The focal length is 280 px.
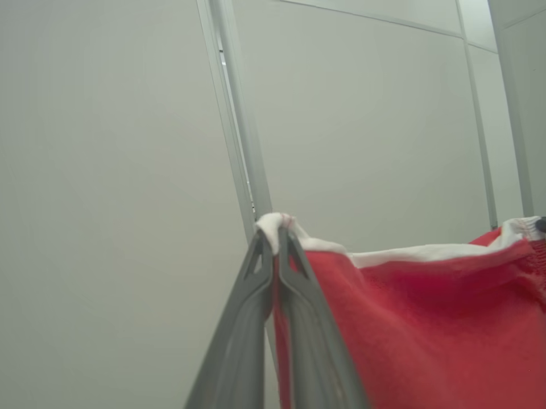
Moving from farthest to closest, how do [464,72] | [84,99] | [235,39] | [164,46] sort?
[464,72] → [235,39] → [164,46] → [84,99]

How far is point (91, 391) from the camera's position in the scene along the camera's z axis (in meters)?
0.430

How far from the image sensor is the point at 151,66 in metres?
0.516

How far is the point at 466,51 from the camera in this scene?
99.8cm

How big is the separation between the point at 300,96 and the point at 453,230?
765mm

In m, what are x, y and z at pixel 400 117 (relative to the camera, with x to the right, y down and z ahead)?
(0.399, -0.273, 0.873)

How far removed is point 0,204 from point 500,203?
1.430 m

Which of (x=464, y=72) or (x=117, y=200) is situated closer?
(x=117, y=200)

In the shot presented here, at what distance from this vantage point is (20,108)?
41.4cm

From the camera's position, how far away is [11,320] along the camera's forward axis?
0.390m

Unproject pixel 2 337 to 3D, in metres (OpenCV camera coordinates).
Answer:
(-0.387, 0.191, 0.382)

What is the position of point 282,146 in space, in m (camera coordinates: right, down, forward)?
(0.022, -0.134, 0.654)

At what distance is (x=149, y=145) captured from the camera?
51.1 centimetres

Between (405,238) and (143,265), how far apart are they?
744 mm

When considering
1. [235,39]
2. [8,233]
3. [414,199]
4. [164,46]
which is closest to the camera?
[8,233]

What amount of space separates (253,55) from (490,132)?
3.082 feet

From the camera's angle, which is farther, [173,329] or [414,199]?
[414,199]

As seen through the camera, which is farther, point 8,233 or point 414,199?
point 414,199

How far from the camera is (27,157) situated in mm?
416

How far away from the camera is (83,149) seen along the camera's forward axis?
457 mm

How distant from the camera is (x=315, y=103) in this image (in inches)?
27.79

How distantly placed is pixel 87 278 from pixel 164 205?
171mm

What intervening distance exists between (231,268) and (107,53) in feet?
1.462
